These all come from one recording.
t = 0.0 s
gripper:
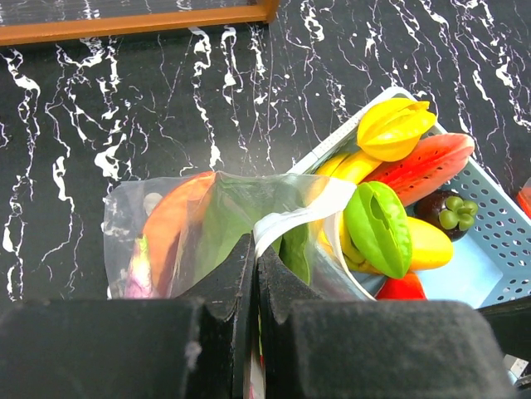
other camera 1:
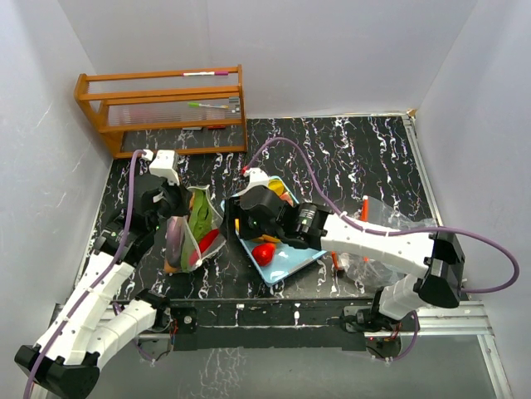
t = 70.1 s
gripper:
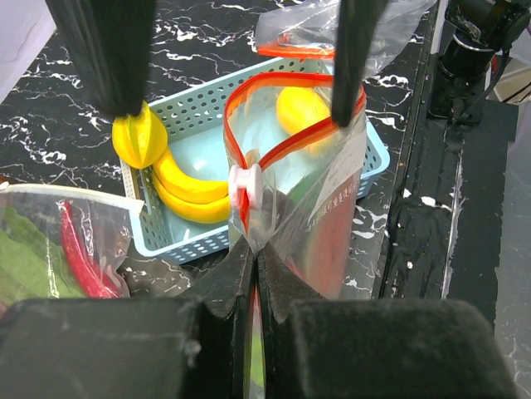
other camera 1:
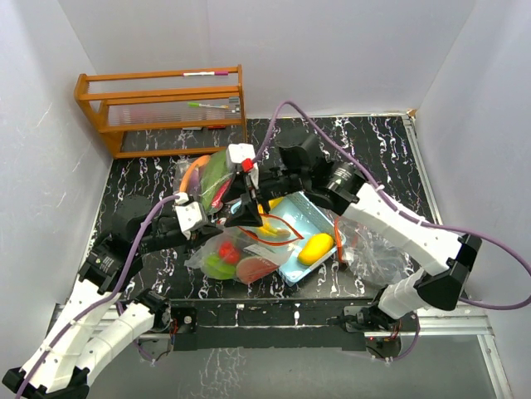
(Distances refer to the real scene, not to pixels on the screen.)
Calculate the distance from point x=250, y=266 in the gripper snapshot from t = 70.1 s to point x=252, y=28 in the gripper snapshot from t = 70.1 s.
58 cm
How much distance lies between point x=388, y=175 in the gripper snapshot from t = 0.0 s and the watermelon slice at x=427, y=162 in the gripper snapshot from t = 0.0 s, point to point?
4 cm
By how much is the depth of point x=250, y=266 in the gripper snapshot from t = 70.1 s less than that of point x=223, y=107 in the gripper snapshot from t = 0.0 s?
31 cm
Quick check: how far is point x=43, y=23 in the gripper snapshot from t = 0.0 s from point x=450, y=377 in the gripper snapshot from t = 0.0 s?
50 cm
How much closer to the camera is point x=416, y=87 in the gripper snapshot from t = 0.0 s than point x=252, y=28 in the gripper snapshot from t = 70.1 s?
11 cm
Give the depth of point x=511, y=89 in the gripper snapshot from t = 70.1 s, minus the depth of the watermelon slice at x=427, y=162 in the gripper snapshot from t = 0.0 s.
12 cm
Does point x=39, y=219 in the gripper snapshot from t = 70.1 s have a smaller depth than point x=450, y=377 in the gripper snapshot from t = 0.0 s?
nope
